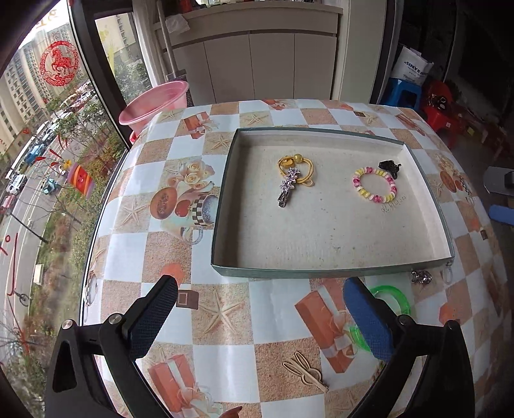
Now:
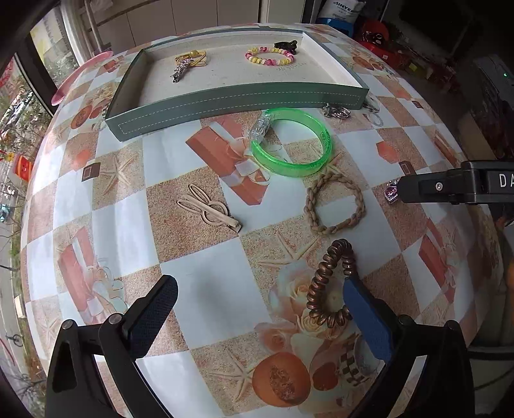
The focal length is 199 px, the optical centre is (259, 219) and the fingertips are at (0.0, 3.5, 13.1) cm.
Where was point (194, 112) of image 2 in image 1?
[305, 273]
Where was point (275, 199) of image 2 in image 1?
[355, 368]
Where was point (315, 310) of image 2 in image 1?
out of view
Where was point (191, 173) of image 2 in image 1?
[298, 340]
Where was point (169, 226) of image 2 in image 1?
[273, 380]
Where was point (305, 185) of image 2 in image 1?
[378, 359]
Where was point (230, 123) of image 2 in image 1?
[336, 291]
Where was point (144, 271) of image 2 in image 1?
[245, 404]
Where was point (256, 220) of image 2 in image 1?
[338, 383]
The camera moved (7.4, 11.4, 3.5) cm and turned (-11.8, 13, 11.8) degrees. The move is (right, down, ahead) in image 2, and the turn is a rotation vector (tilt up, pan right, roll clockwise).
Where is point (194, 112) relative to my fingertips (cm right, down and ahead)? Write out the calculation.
In image 1: (305, 273)
Lens distortion: too large to triangulate
Depth by eye ~ 16.7 cm
Right of the camera ~ -6.4 cm
Down from the camera ~ -10.6 cm
Offset = (right, down, depth) - fingertips = (-6.4, -10.6, 16.7) - (0.0, 3.5, 13.1) = (-6.4, -14.1, 3.6) cm
Is that point where the fingertips would close? no
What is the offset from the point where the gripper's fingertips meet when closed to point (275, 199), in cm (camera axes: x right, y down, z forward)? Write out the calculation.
In image 1: (355, 368)
Lens distortion: too large to triangulate
Depth by eye ~ 15.3 cm
Right of the camera = (x - centre x) * depth / focal length = (275 - 259) * 15.3 / 199 = 1.2 cm
Down from the camera = (y - centre y) * depth / focal length = (199 - 219) * 15.3 / 199 = -1.5 cm
Offset = (right, down, depth) - fingertips = (1.2, -1.5, 15.3) - (0.0, 3.5, 13.1) = (1.2, -5.0, 2.2) cm
Is that point where the fingertips would close? no
